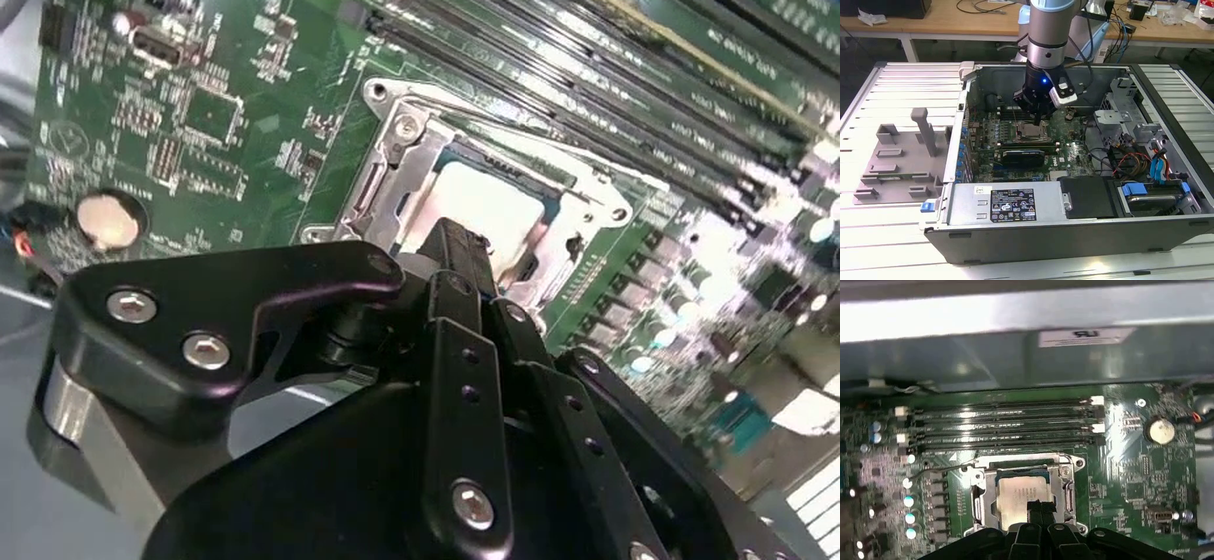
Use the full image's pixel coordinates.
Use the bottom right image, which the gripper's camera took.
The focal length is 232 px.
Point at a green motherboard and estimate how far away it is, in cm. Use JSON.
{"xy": [1132, 478], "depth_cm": 19.1}
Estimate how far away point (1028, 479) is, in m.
0.18
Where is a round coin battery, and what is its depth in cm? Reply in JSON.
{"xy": [1161, 430], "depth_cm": 18.3}
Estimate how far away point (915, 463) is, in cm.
19.2
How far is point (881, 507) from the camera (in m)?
0.19
